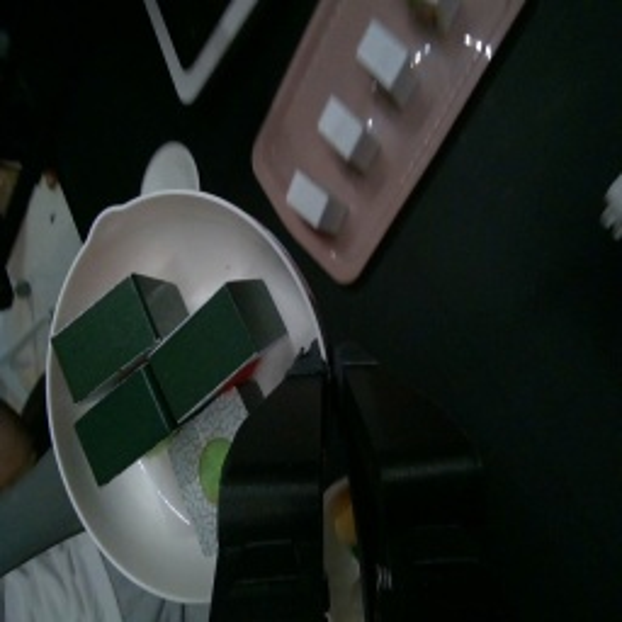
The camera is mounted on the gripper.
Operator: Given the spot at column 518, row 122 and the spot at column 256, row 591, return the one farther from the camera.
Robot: the spot at column 518, row 122
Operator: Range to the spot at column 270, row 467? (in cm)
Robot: 7.4 centimetres
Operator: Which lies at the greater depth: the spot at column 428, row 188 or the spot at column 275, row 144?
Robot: the spot at column 275, row 144
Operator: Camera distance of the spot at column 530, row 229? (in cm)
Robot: 26.7 centimetres
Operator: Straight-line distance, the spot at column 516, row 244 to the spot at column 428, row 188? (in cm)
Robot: 7.3 centimetres
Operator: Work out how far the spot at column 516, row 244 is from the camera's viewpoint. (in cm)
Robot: 27.2 centimetres
